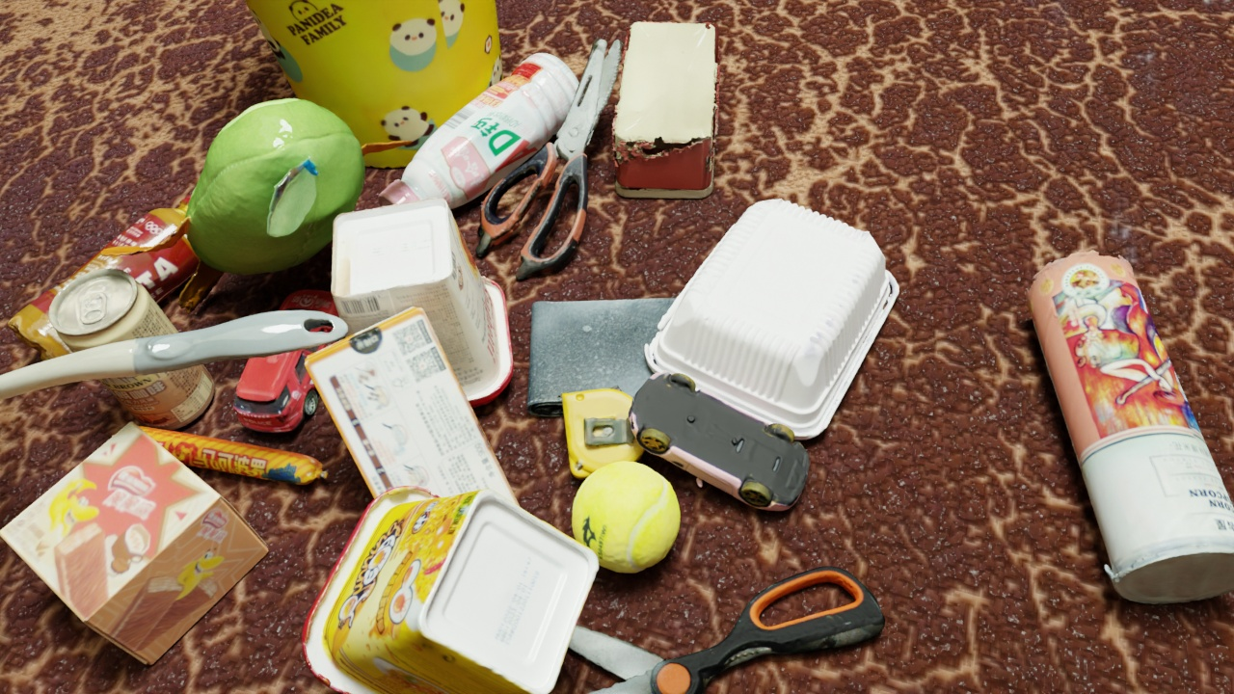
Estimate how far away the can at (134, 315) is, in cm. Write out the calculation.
Opposite edges: (69, 281), (200, 415)
Real span ≈ 12.8 cm
Apparent span = √((200 - 69)² + (415 - 281)²) = 187 px
Focal length ≈ 880 px
Distance from the camera = focal length × real span / apparent span = 880 × 12.8 / 187 = 60.2 cm
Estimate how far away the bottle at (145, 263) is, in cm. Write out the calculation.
Opposite edges: (13, 330), (189, 197)
Real span ≈ 17.2 cm
Apparent span = √((189 - 13)² + (330 - 197)²) = 221 px
Distance from the camera = focal length × real span / apparent span = 880 × 17.2 / 221 = 68.5 cm
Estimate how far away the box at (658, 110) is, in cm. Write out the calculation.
Opposite edges: (667, 22), (661, 198)
Real span ≈ 15.0 cm
Apparent span = √((667 - 661)² + (198 - 22)²) = 176 px
Distance from the camera = focal length × real span / apparent span = 880 × 15.0 / 176 = 75.0 cm
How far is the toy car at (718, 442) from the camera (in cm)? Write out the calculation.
Opposite edges: (633, 398), (805, 486)
Real span ≈ 12.3 cm
Apparent span = √((805 - 633)² + (486 - 398)²) = 193 px
Distance from the camera = focal length × real span / apparent span = 880 × 12.3 / 193 = 56.1 cm
